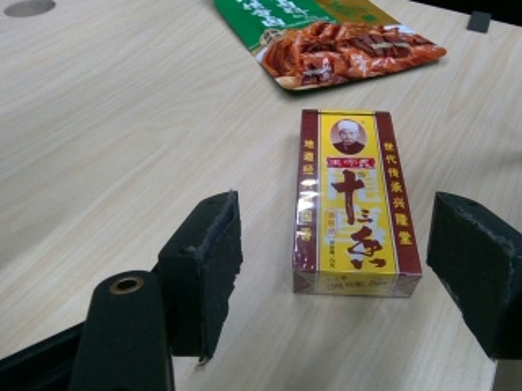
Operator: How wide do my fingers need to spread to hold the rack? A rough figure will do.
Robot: not in view
Operator: How wide is the box, so I know how far to open the claw? A rough figure will do.
Robot: around 6 cm
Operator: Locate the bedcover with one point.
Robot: not found
